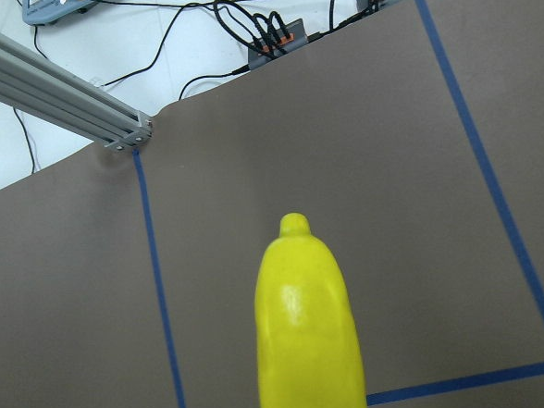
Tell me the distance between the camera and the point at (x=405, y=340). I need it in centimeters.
41.1 cm

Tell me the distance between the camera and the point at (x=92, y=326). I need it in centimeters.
56.6 cm

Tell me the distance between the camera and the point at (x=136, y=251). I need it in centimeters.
56.0 cm

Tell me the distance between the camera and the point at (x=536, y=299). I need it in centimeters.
37.4 cm

